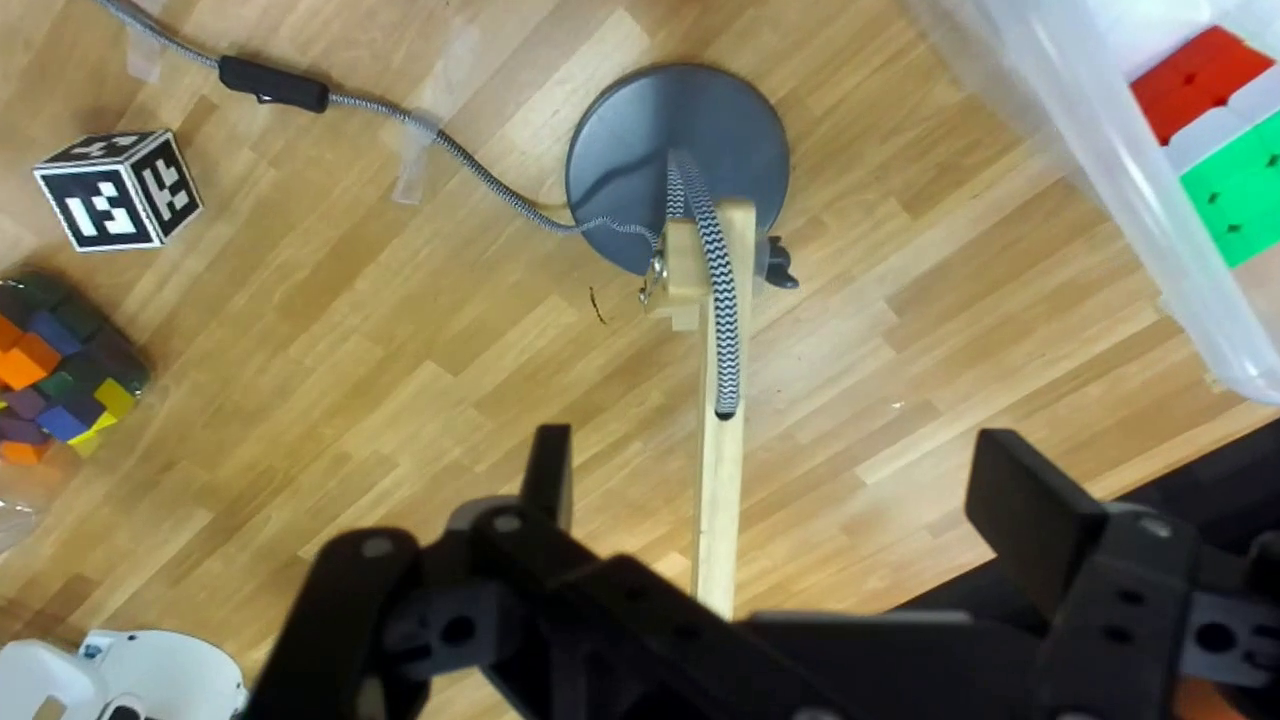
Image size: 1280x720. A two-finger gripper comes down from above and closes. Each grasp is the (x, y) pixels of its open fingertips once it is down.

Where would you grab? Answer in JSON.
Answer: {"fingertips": [[268, 43], [268, 113]]}

